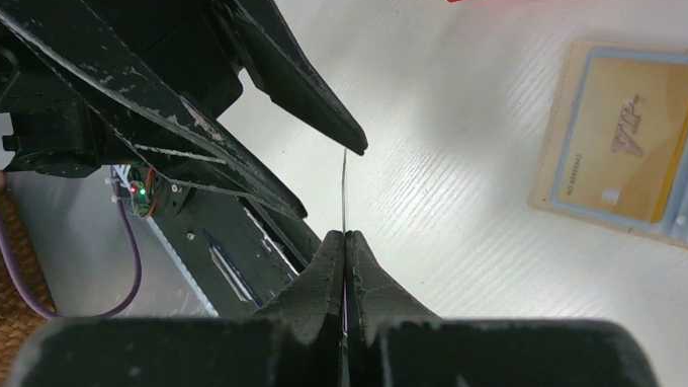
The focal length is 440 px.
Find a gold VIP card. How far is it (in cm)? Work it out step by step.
Pixel: (641, 93)
Endpoints: (611, 213), (648, 61)
Span in pixels = sqrt((648 - 611)^2 + (213 - 61)^2) = 156 px
Physical span ≈ 8.7 cm
Distance = focal length * physical span / span in pixels = 440 * 8.7 / 156 = 24.5 cm
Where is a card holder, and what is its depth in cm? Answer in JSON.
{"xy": [659, 167], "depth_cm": 24.1}
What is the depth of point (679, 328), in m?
0.24
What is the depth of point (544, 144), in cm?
27.4
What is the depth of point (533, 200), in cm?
28.0
